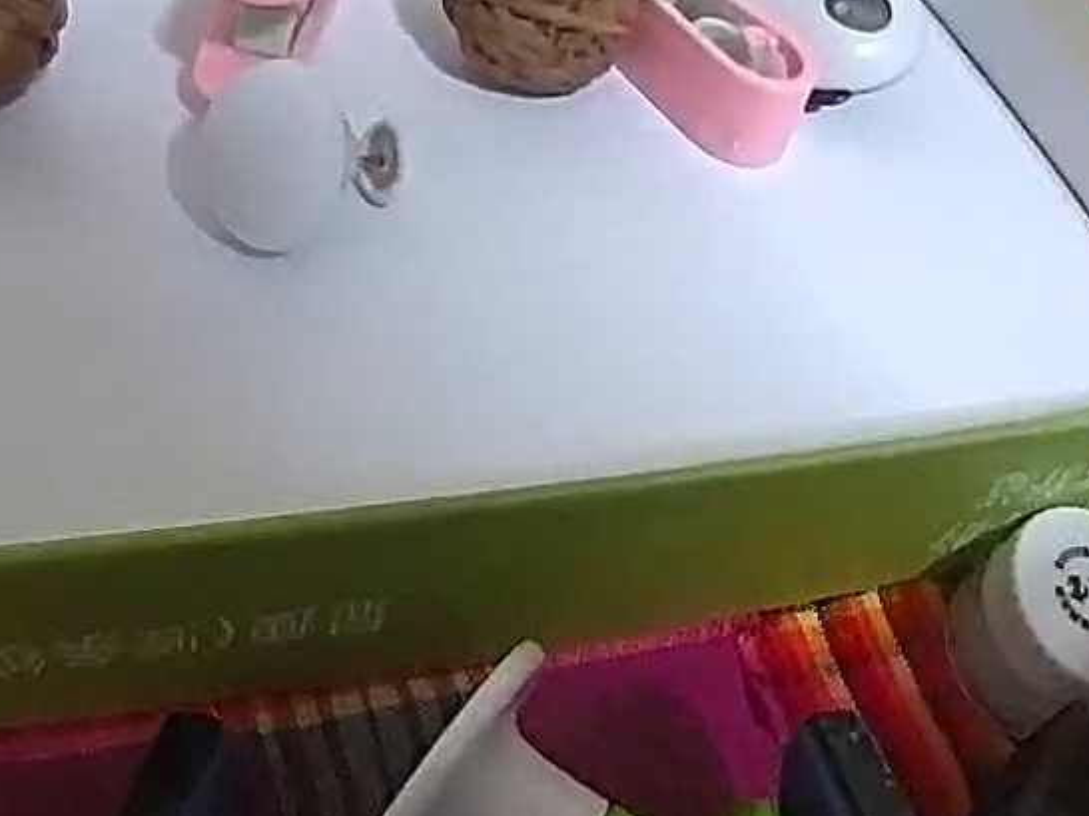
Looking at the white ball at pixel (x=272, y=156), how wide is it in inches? 0.8 inches
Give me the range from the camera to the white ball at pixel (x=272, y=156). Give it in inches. 6.2 inches
